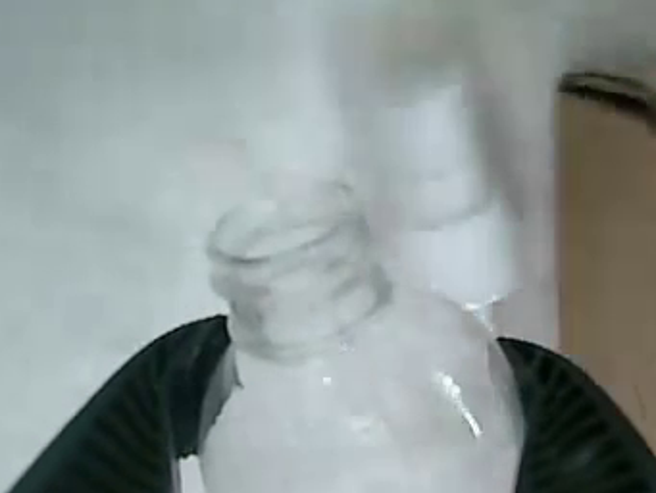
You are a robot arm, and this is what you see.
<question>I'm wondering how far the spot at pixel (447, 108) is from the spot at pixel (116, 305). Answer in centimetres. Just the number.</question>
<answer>7.2</answer>
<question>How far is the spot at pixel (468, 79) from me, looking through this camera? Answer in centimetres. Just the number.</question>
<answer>15.7</answer>
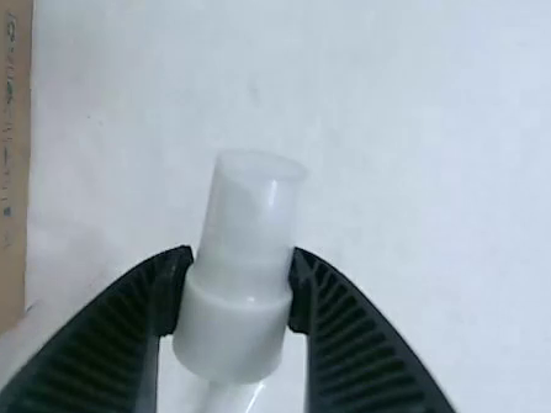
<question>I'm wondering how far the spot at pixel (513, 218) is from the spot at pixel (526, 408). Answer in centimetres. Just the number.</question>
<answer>9.0</answer>
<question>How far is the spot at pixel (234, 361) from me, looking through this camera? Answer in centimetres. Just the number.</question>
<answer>12.6</answer>
